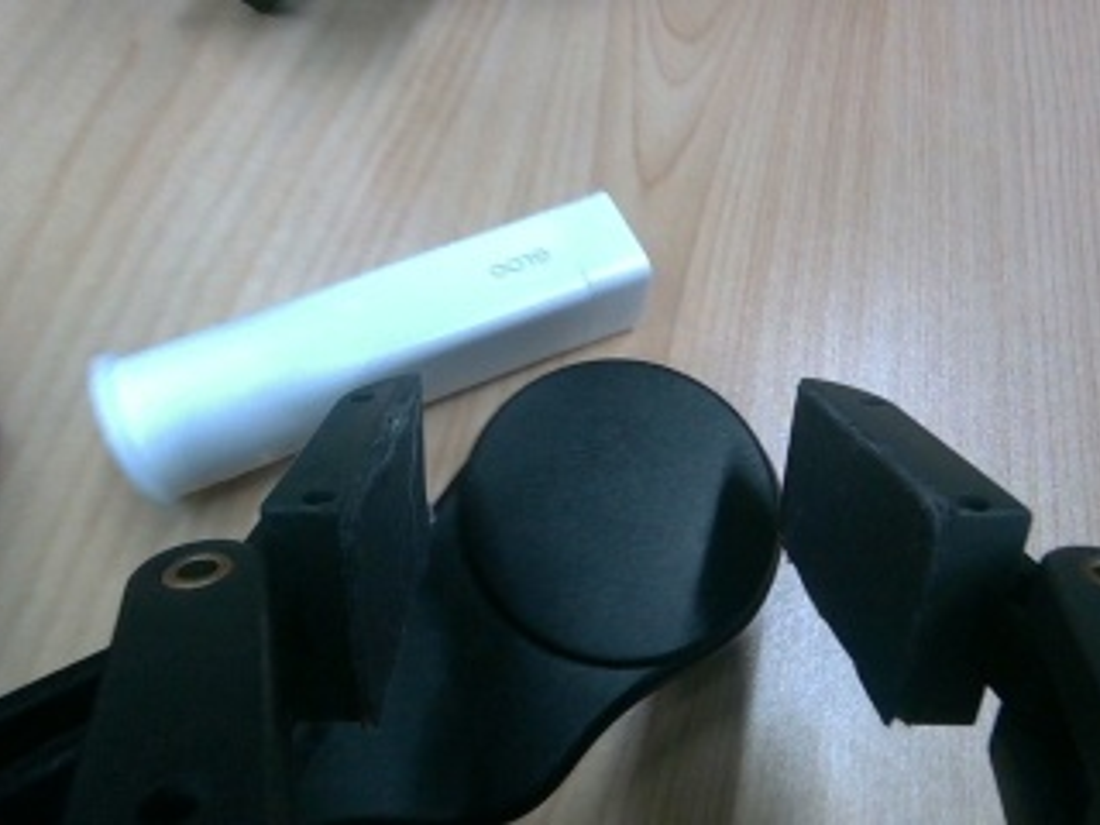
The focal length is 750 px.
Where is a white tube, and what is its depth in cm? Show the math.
Pixel: (362, 338)
Opposite edges: (105, 438), (647, 261)
Span in pixels = sqrt((647 - 105)**2 + (438 - 261)**2) = 570 px
True span ~ 8.9 cm
Depth = focal length * true span / span in pixels = 750 * 8.9 / 570 = 11.7 cm
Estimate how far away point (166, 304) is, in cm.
14.7
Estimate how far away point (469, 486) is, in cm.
11.3
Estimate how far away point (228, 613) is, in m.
0.064
